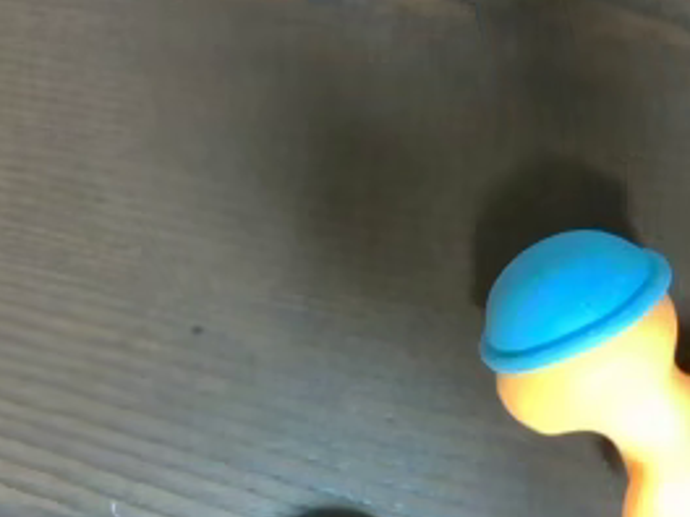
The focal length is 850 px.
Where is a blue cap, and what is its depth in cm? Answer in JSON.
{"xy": [578, 288], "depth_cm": 21.3}
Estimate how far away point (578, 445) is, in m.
0.255
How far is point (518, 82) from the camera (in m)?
0.274
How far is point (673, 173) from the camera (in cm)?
26.3
